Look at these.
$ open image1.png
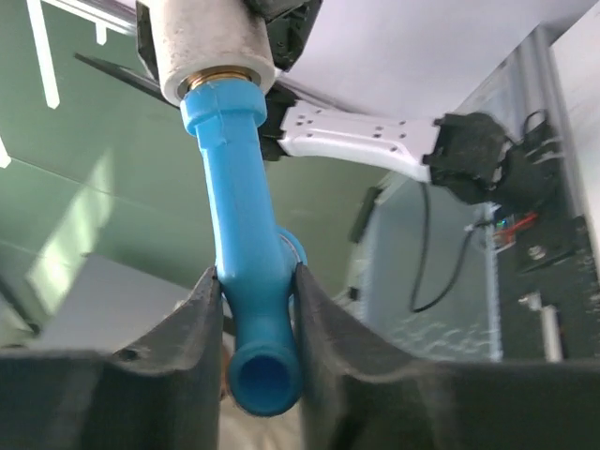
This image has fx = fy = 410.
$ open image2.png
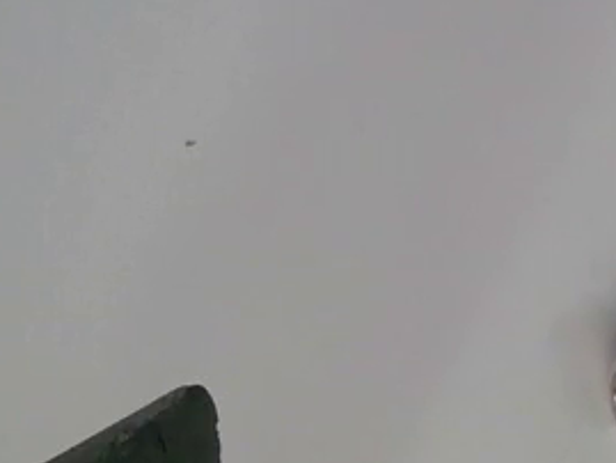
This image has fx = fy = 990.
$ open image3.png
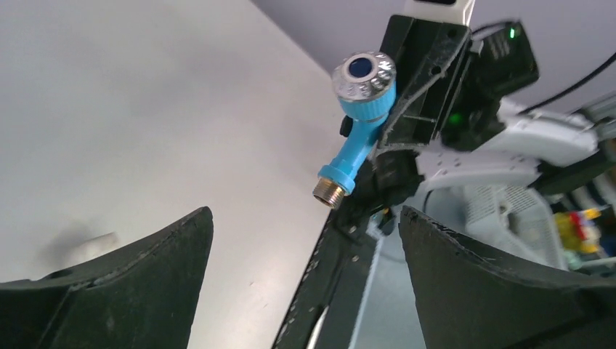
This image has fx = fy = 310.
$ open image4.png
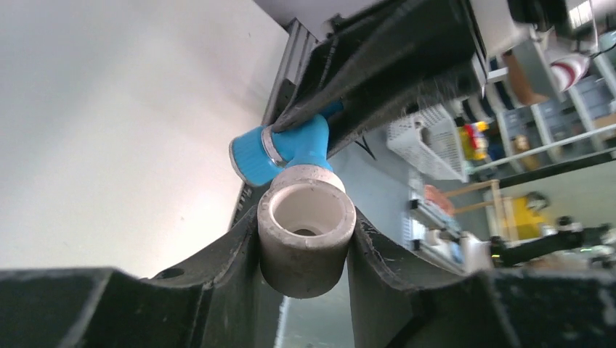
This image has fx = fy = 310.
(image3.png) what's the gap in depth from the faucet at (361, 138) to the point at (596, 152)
About 22.7 centimetres further away.
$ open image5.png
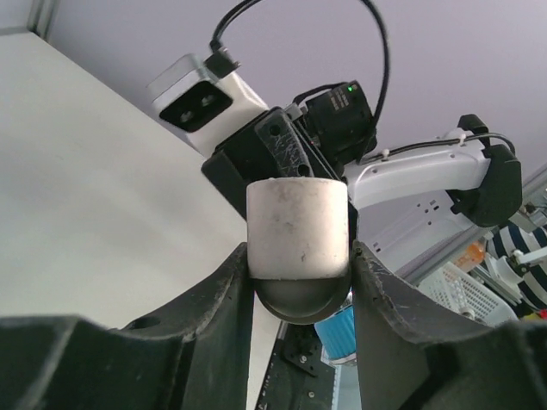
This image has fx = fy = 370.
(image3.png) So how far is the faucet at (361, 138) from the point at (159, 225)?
Straight line: 31.9 centimetres.
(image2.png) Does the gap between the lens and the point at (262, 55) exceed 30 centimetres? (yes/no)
yes
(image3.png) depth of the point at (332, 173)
Its depth is about 21.5 centimetres.
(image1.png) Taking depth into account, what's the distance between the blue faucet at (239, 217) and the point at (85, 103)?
~111.3 centimetres
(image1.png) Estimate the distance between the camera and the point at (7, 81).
101.7 centimetres from the camera.
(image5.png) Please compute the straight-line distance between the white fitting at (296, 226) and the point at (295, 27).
They're about 70.5 centimetres apart.
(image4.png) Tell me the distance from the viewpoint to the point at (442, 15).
Maybe 16.7 centimetres.
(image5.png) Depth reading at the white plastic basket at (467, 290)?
104.2 centimetres, roughly.
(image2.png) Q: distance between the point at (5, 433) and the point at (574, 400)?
roughly 21.2 centimetres
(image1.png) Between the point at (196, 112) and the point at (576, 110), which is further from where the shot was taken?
Looks like the point at (576, 110).
